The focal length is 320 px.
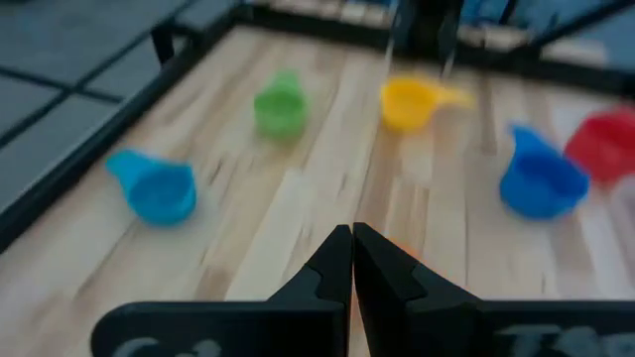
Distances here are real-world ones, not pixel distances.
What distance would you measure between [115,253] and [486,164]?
1.470 ft

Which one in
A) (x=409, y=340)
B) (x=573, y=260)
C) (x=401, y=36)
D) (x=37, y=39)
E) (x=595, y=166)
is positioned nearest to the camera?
(x=409, y=340)

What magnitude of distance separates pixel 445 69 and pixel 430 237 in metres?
0.350

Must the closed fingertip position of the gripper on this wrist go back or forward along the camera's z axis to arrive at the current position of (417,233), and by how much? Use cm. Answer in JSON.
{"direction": "forward", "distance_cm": 24.2}

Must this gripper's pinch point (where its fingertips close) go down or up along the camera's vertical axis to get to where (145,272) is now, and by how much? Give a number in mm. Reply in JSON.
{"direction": "down", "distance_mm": 68}

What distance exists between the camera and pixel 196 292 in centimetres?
29.9

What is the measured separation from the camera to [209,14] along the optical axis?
254.7 centimetres

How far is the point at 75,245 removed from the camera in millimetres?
321

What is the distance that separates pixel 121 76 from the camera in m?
1.938

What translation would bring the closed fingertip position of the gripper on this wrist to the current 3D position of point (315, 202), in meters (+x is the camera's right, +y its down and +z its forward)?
(-0.016, 0.005, 0.262)

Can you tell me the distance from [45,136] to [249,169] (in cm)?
176.6

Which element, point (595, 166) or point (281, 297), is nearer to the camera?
point (281, 297)

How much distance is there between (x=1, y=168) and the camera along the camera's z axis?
144.7 cm

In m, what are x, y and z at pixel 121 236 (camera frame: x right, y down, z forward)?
(-0.206, 0.057, 0.331)

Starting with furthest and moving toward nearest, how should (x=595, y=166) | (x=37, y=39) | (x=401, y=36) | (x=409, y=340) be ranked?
(x=37, y=39), (x=401, y=36), (x=595, y=166), (x=409, y=340)

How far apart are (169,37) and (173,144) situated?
0.251 meters

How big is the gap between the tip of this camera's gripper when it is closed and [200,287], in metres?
0.242

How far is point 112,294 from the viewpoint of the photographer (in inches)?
11.53

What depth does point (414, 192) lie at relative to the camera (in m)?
0.387

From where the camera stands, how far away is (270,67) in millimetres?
547

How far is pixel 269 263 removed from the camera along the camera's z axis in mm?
321

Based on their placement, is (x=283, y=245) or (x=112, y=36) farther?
(x=112, y=36)

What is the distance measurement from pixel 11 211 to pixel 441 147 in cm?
50.1

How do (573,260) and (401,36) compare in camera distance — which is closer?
(573,260)

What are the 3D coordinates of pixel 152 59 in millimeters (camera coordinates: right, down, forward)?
(-1094, -800, 2071)

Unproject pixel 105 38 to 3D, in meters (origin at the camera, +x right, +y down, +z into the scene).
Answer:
(-1.502, -1.007, 2.221)

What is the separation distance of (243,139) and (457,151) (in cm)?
29.1
